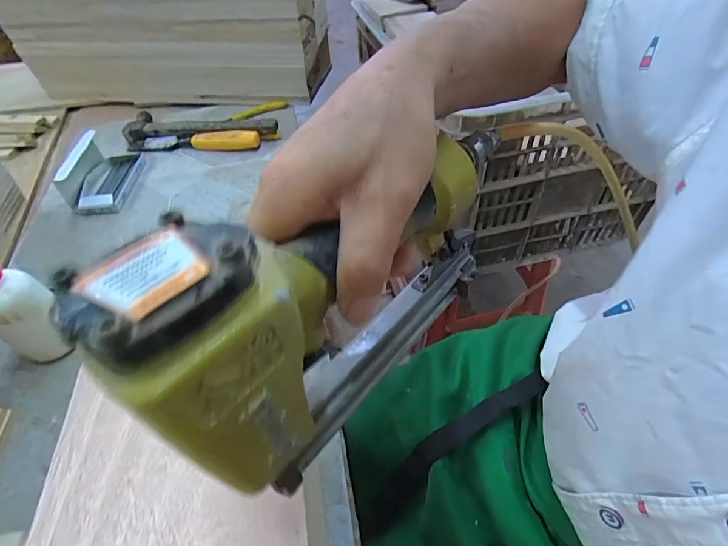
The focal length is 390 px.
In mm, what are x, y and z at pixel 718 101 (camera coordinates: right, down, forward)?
(177, -86, 195)

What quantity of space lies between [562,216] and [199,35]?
0.669 m

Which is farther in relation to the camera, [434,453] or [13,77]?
[13,77]

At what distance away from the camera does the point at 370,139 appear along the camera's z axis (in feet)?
0.498

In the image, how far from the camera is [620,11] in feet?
0.770

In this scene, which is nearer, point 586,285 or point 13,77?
point 13,77

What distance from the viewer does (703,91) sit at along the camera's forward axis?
199 millimetres

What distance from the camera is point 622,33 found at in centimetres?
23.1

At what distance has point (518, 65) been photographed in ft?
0.798

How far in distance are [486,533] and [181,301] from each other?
348mm

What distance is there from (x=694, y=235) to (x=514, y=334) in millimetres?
276

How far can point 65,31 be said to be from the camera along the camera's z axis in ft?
2.340

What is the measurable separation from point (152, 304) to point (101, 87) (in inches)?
35.31

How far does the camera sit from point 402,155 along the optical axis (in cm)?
15.5

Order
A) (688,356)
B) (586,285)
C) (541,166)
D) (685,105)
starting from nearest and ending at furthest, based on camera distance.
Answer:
(688,356), (685,105), (541,166), (586,285)

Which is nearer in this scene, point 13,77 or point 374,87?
point 374,87

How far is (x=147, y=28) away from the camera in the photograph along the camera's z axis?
676mm

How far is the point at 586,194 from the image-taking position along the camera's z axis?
2.029 feet

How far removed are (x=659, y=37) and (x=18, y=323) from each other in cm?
54.5

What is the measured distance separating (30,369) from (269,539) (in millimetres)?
359

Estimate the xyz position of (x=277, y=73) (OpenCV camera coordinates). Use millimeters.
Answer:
(-150, -347, 678)

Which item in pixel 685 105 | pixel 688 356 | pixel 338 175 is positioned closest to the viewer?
pixel 338 175

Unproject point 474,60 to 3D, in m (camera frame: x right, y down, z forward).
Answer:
(0.059, -0.113, 0.208)
